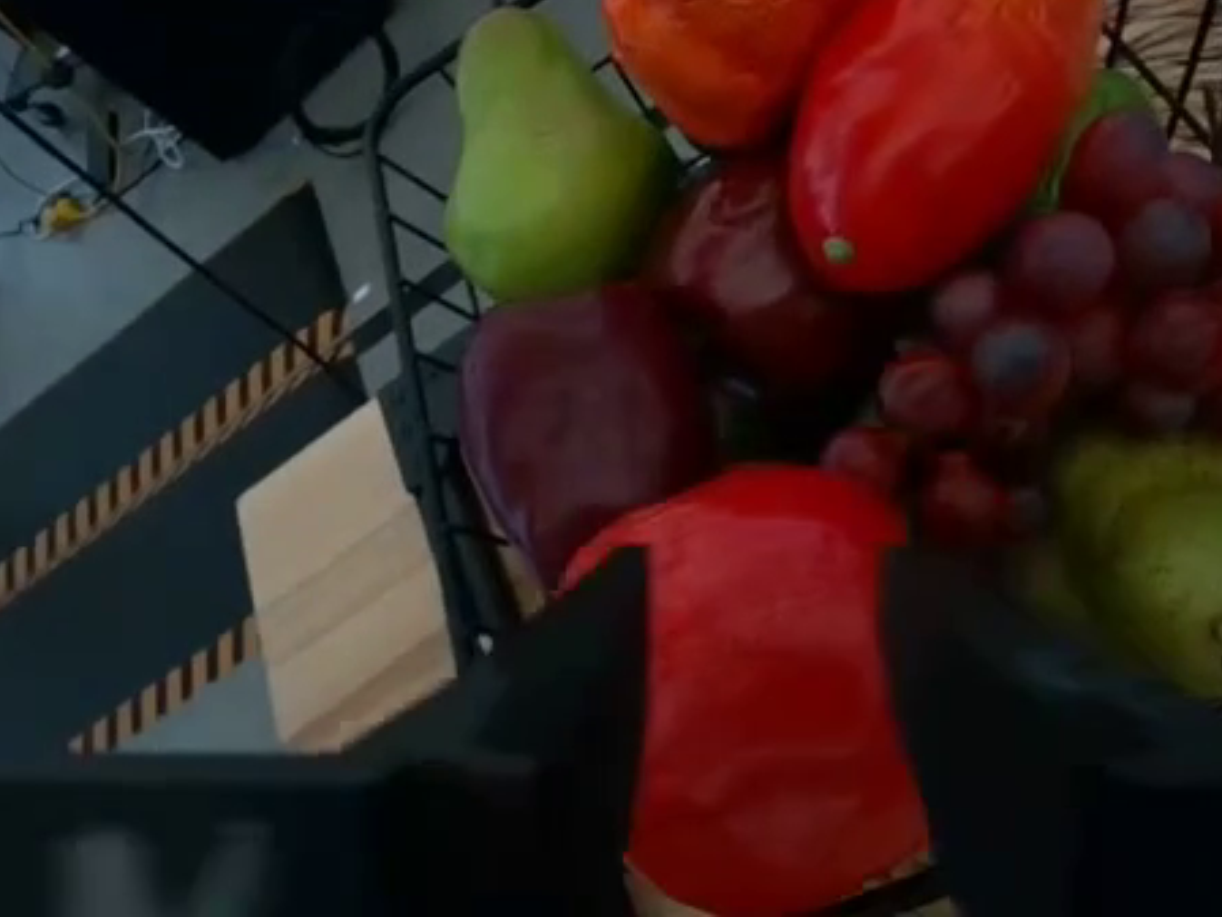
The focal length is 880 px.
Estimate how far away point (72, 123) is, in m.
2.582
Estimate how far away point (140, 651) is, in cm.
166.0
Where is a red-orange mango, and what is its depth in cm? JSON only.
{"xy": [934, 85], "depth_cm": 17.4}
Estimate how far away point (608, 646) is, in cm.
7.6
